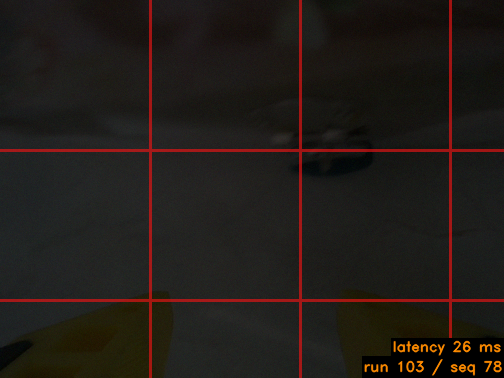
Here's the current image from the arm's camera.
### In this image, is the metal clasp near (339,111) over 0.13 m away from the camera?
No

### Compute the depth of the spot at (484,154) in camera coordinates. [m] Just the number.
0.107

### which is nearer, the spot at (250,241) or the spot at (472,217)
spot at (472,217)

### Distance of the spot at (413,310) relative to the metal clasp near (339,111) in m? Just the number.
0.051

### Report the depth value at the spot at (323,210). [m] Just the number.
0.129

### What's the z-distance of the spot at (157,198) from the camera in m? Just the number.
0.166

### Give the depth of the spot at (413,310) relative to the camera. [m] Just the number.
0.074

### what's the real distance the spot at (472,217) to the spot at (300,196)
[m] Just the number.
0.062

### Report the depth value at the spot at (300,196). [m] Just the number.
0.133

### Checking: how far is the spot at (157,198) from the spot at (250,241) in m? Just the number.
0.058

